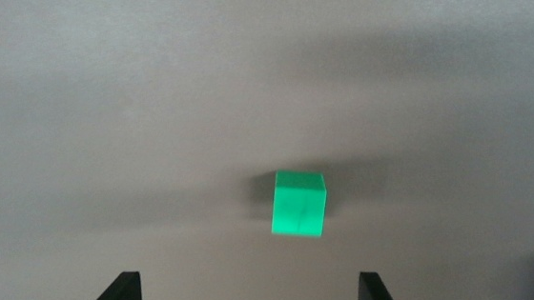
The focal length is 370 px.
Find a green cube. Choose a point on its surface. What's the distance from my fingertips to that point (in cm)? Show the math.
Where the fingertips would meet: pixel (250, 296), depth ≈ 16.4 cm
Green cube: pixel (299, 202), depth ≈ 24.6 cm
Forward = object depth - fingertip depth = 24.6 - 16.4 = 8.2 cm
Right of the fingertips ≈ 2.8 cm
Down from the fingertips ≈ -3.2 cm
Straight-line distance = √(forward² + right² + down²) = √(8.2² + 2.8² + (-3.2)²) = 9.2 cm
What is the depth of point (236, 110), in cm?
26.5
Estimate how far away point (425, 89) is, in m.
0.26
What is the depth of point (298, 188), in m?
0.25
